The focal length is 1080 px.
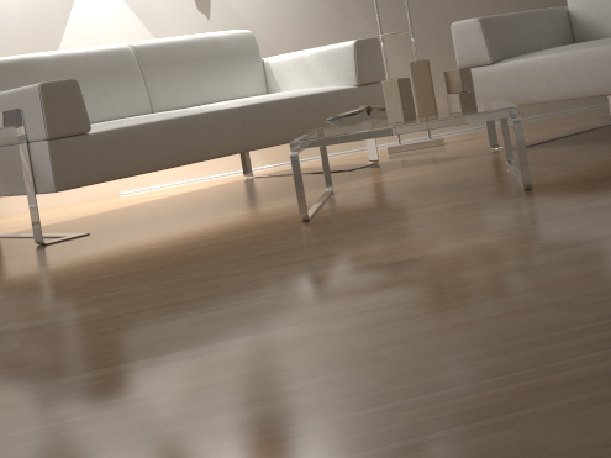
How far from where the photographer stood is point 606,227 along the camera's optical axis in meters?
2.44

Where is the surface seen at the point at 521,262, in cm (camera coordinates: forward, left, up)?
(221, -43, -6)

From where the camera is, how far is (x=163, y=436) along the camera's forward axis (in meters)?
1.44

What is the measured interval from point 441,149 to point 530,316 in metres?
3.53

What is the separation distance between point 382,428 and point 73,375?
70 centimetres

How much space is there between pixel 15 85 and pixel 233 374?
2.97 meters

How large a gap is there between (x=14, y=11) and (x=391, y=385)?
177 inches

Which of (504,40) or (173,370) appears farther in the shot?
(504,40)

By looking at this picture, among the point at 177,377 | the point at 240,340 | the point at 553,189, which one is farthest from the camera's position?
the point at 553,189

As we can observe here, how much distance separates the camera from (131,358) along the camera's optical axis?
6.24 ft

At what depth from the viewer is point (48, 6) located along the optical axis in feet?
18.1

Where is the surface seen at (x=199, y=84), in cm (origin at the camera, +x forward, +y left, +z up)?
(494, 49, 67)

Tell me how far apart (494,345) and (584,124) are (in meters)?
3.99

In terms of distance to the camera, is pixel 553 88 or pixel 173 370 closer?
pixel 173 370

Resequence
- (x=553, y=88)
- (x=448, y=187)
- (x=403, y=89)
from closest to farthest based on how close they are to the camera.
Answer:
(x=403, y=89) < (x=448, y=187) < (x=553, y=88)

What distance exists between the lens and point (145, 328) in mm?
2133

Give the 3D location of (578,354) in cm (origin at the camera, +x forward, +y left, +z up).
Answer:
(152, -36, -16)

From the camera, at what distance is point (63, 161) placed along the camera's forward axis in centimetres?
377

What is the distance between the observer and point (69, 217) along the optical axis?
483 centimetres

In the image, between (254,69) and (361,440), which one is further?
(254,69)

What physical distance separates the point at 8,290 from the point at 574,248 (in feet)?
4.95

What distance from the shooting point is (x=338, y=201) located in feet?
12.4

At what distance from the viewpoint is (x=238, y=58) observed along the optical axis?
5.12 m
